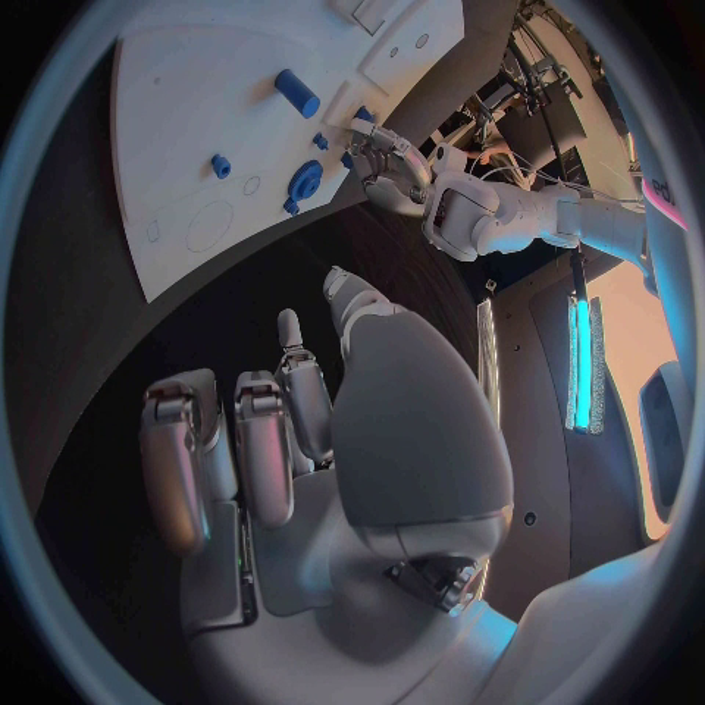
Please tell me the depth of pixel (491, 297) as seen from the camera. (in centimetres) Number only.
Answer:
241.9
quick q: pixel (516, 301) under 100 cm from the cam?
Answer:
no
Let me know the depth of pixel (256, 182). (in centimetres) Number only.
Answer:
18.9
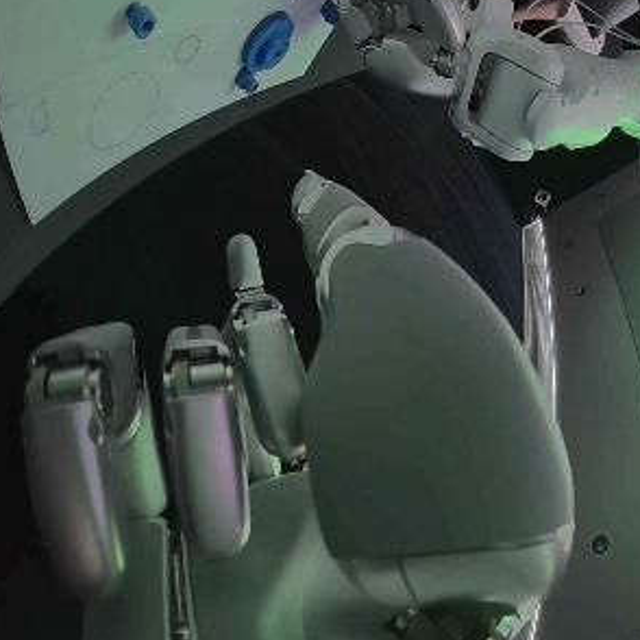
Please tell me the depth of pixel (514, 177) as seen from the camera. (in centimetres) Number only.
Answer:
226.3
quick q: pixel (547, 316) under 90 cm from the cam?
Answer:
no
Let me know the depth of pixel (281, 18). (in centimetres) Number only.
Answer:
22.3
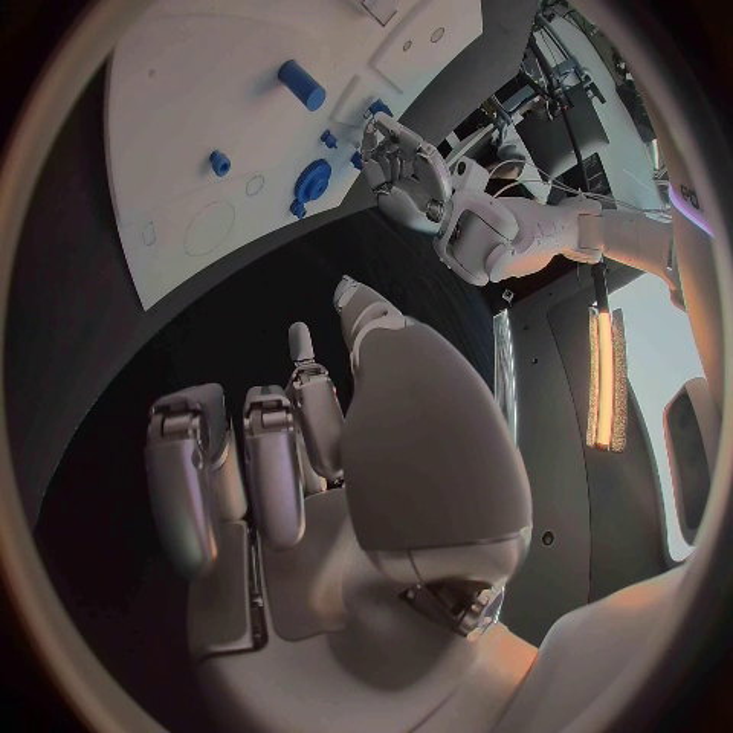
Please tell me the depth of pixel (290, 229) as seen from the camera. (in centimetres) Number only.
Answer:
36.1
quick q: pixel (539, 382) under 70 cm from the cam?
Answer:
no
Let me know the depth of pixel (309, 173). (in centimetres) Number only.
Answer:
22.5
